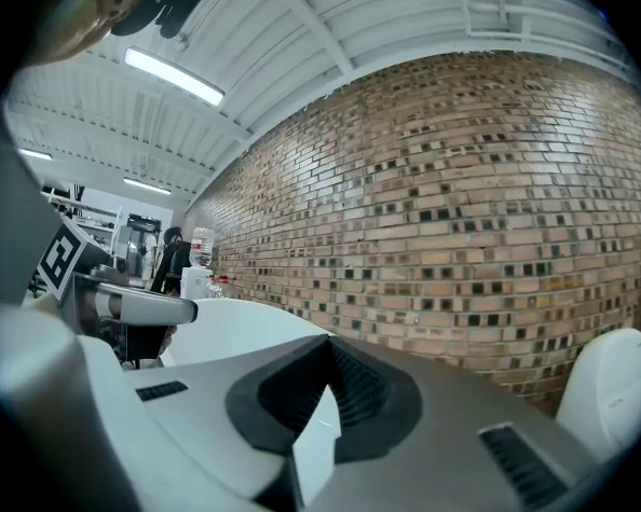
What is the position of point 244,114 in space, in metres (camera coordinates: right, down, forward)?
(-1.038, -1.870, 1.632)

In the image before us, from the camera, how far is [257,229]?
1284 millimetres

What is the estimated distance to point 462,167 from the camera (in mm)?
495

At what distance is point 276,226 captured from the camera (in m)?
1.130

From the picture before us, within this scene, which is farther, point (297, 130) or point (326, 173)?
point (297, 130)

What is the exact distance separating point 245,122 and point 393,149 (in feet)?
7.247

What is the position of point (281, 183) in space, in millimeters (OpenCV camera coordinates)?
(-311, -562, 1186)

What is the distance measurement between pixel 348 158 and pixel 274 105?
1.635m

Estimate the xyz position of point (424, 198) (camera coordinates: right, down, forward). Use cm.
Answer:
(44.0, -24.1, 58.9)

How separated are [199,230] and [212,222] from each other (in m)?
0.641

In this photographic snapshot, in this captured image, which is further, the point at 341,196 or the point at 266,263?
the point at 266,263

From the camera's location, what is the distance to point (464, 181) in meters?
0.490

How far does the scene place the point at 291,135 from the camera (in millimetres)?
1230

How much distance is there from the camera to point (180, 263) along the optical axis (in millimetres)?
1670

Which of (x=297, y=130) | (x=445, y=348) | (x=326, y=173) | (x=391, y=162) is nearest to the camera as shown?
(x=445, y=348)

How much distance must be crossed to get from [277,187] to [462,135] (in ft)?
4.031

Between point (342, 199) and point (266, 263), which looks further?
point (266, 263)

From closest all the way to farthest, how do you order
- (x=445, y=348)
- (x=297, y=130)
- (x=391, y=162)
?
(x=445, y=348), (x=391, y=162), (x=297, y=130)

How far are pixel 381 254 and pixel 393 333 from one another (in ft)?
1.110

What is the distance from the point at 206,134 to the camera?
189.1cm

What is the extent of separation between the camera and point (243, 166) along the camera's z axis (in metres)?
1.744

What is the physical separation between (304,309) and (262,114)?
93.88 inches

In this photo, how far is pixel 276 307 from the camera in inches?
40.26
